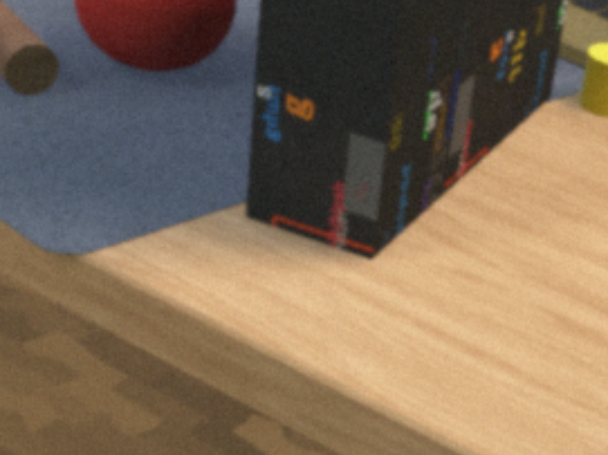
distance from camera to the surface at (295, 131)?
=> Its depth is about 24.0 inches.
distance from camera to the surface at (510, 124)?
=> Its depth is about 28.5 inches.
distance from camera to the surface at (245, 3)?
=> Its depth is about 33.2 inches.
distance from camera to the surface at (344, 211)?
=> Its depth is about 24.1 inches.
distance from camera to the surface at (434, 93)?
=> Its depth is about 24.4 inches.
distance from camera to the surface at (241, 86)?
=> Its depth is about 29.5 inches.
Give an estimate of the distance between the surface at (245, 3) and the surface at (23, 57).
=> Roughly 6.7 inches.
